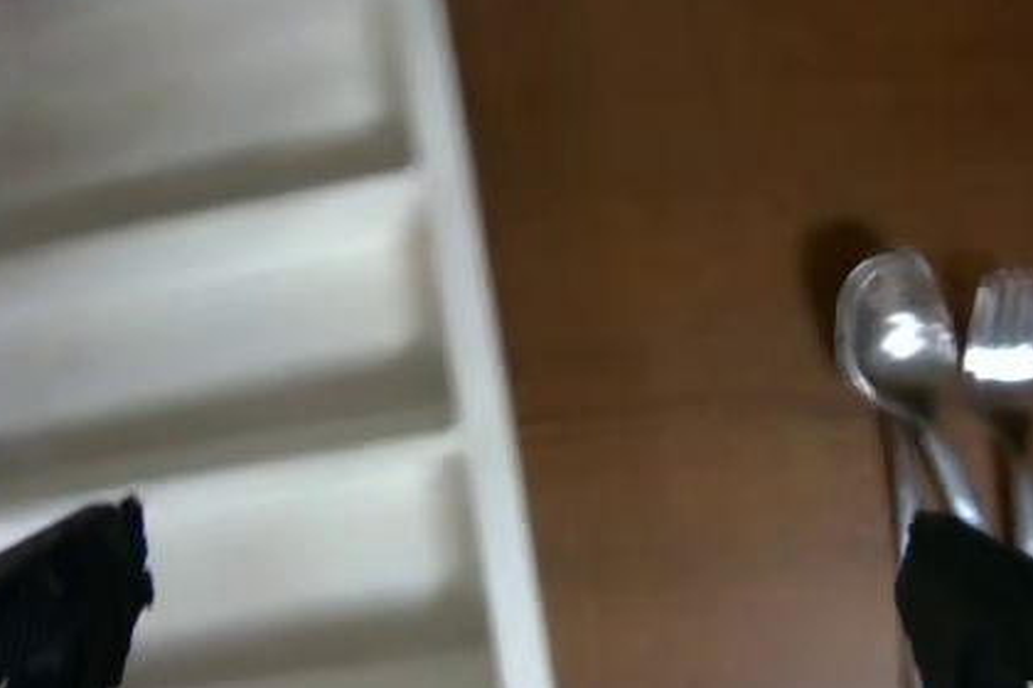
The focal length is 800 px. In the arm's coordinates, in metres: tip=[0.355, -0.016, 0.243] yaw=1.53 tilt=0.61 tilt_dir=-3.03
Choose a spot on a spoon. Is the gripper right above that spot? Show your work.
Spoon: at (896, 335)
Going straight down, the gripper lands at: (575, 437)
Error right in the image ~ 0.127 m
Error up in the image ~ 0.042 m
Image right, in the arm's axes = (cos(yaw), sin(yaw)) = (cos(1.53), sin(1.53)) = (0.041, 0.999)
Image up, in the arm's axes = (-sin(yaw), cos(yaw)) = (-0.999, 0.041)
Move = error right * image right + error up * image up = 0.127 * (0.041, 0.999) + 0.042 * (-0.999, 0.041) = (-0.037, 0.129) m
New position = tip + move = (0.355, -0.016) + (-0.037, 0.129) = (0.318, 0.113) m
Distance to move = sqrt((-0.037)**2 + 0.129**2) = 0.134 m
Lined up (within 0.02 m)? 0.134 >= 0.02, so no
